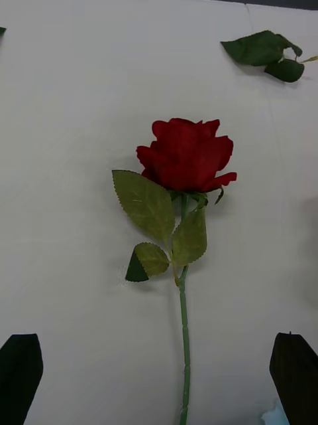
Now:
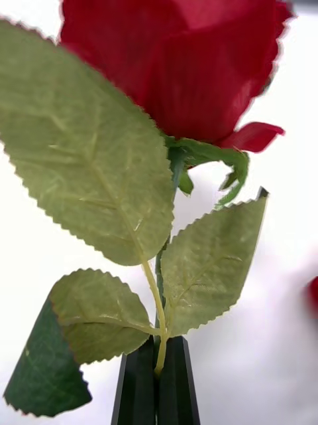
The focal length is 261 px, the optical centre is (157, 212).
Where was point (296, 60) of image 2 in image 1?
out of view
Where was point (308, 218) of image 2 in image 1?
out of view
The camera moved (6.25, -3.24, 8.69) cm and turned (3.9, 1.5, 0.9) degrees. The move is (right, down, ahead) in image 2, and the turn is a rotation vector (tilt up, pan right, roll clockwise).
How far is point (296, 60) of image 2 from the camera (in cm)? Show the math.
In image 1: out of view, so can't triangulate
Depth ≈ 28.7 cm
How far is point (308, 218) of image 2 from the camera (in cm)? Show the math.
In image 1: out of view, so can't triangulate
Depth ≈ 23.0 cm
